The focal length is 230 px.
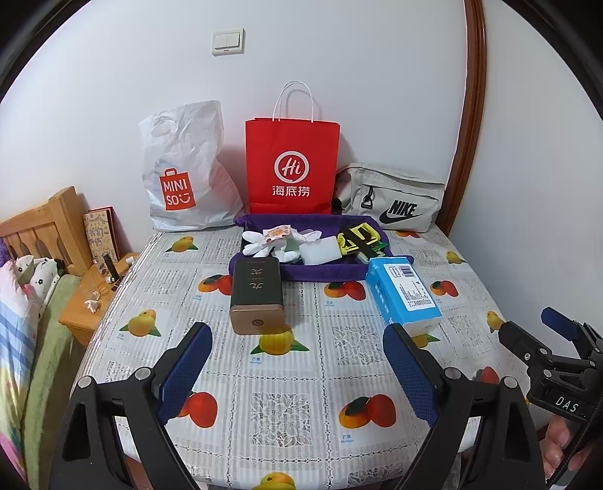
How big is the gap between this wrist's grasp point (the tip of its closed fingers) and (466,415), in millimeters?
101

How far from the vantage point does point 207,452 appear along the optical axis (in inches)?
7.86

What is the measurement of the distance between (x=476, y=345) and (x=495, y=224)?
454mm

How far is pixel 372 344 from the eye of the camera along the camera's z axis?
352 mm

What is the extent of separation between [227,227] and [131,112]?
51.5 centimetres

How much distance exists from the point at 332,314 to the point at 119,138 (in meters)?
0.82

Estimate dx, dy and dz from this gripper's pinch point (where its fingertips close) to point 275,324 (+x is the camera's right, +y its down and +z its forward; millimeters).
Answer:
(-34, 60, 212)

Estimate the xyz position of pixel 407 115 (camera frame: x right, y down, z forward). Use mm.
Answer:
(346, -464, 566)

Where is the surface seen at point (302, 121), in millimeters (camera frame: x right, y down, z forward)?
(11, -333, 478)

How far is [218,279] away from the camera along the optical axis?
1.452ft

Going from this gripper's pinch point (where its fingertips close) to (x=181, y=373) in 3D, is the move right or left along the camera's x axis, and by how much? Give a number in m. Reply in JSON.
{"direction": "left", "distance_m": 0.046}

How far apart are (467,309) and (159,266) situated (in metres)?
0.70

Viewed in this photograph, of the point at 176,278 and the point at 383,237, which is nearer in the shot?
the point at 176,278

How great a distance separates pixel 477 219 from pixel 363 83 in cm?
58.8

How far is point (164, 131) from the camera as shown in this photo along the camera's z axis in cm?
38.1

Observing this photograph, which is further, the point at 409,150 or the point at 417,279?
the point at 409,150

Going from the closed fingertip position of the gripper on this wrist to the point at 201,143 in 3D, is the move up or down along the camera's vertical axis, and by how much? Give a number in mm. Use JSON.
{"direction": "up", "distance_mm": 293}

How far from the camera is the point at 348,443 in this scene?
22.4cm

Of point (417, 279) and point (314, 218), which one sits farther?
point (314, 218)

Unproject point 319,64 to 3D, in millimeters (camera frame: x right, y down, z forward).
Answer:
(60, -547, 466)

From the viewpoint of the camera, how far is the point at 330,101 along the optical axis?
1.771 ft

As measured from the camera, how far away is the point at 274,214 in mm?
591

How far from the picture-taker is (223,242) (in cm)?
54.1

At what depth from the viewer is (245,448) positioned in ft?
0.70

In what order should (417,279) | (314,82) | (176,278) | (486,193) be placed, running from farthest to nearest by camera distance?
1. (486,193)
2. (314,82)
3. (176,278)
4. (417,279)

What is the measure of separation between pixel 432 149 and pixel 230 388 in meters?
0.88

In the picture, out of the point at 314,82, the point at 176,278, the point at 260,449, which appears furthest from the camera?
the point at 314,82
